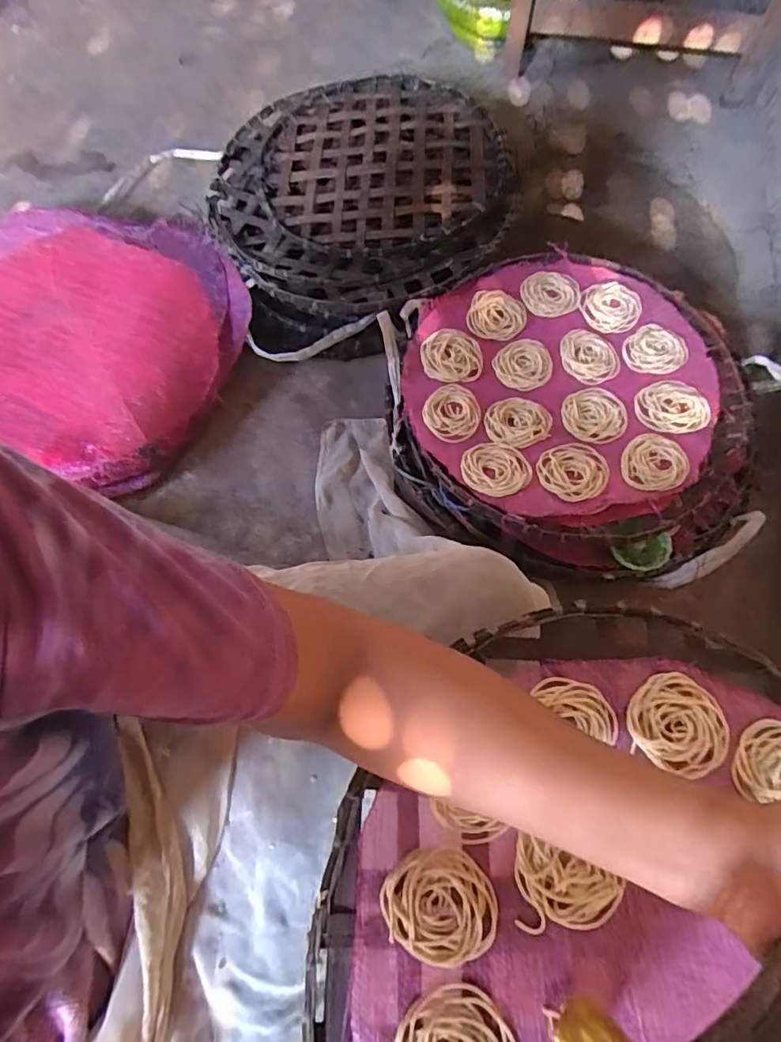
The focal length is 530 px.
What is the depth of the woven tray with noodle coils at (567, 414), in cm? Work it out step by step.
Endpoints: (387, 414), (754, 414)
Physical span ~ 43.1 cm
Apparent span = 754 - 387 = 367 px
Distance from the camera = focal length * physical span / apparent span = 530 * 43.1 / 367 = 62.2 cm
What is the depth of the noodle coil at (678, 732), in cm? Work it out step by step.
Endpoints: (678, 672), (678, 776)
Physical span ~ 7.2 cm
Apparent span = 776 - 672 = 104 px
Distance from the camera = focal length * physical span / apparent span = 530 * 7.2 / 104 = 36.7 cm
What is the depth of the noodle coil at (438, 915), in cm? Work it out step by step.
Endpoints: (438, 847), (438, 968)
Physical span ~ 7.5 cm
Apparent span = 968 - 847 = 121 px
Distance from the camera = focal length * physical span / apparent span = 530 * 7.5 / 121 = 32.9 cm
